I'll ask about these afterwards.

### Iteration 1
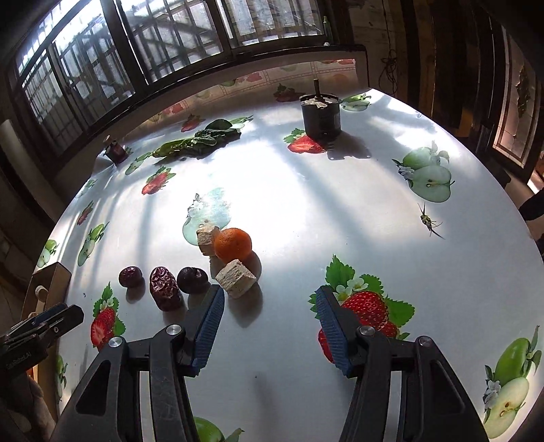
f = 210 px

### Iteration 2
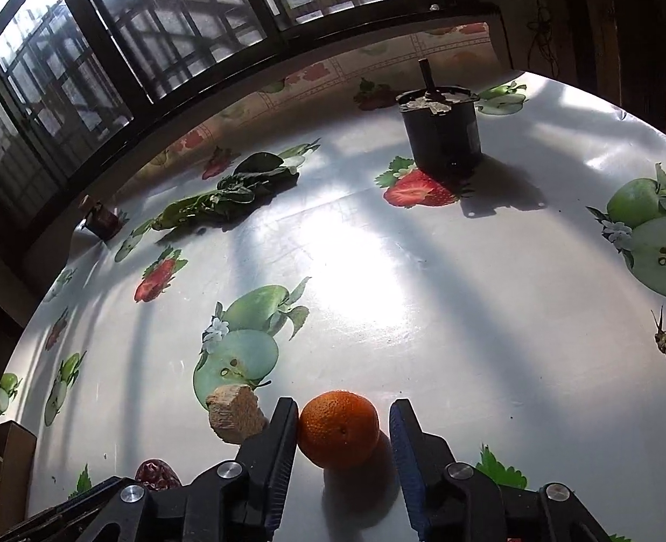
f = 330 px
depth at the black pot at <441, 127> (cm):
21.2
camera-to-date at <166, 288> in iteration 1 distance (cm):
15.7
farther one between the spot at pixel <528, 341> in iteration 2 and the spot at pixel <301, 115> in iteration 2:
spot at pixel <301, 115> in iteration 2
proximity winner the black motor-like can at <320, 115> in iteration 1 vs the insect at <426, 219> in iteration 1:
insect
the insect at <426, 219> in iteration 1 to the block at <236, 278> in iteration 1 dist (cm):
18.0
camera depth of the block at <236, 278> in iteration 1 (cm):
14.9
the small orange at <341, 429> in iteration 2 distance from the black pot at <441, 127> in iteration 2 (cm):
20.5
